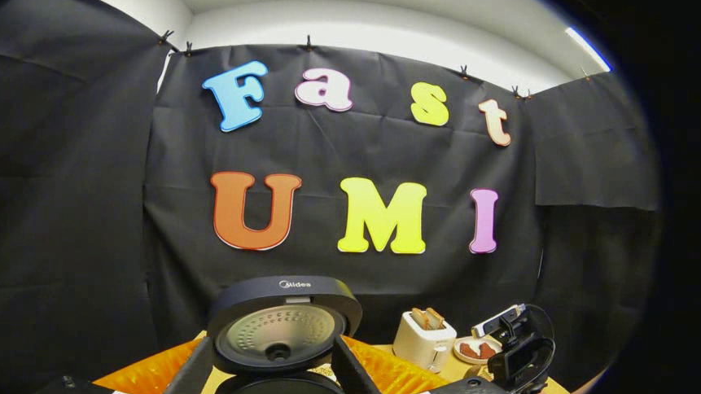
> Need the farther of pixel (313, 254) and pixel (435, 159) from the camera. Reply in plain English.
I'd go with pixel (435, 159).
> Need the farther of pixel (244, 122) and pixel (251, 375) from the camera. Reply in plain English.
I'd go with pixel (244, 122).
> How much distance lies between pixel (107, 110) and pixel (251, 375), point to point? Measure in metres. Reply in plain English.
That's roughly 0.900m.
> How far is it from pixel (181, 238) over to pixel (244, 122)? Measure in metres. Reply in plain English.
Around 0.513m.
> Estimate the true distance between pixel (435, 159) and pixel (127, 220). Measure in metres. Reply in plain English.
Close to 1.141m.
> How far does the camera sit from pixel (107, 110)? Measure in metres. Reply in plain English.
I'd say 0.492m.
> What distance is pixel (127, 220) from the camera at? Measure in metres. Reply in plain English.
That's 0.595m.
